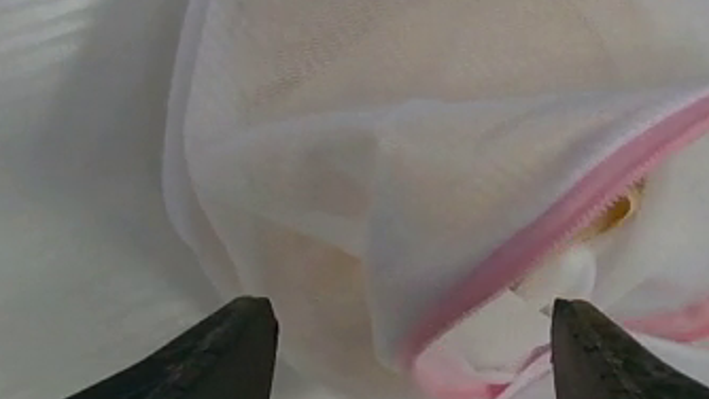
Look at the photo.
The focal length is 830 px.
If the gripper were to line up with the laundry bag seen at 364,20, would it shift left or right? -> Left
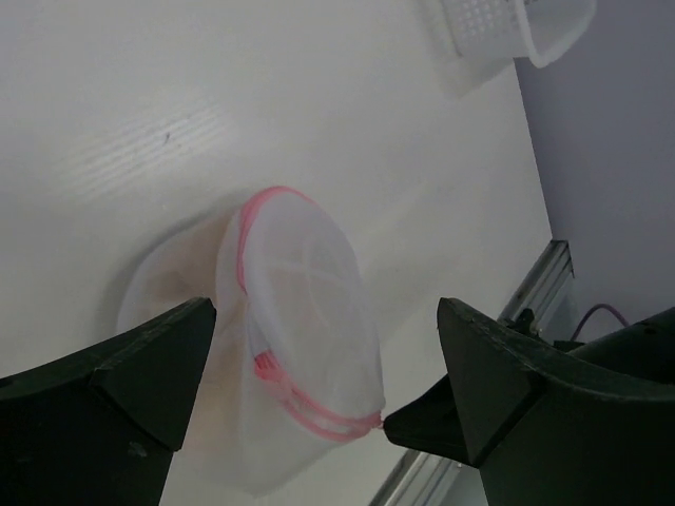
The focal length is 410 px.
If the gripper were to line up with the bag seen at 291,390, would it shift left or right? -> Left
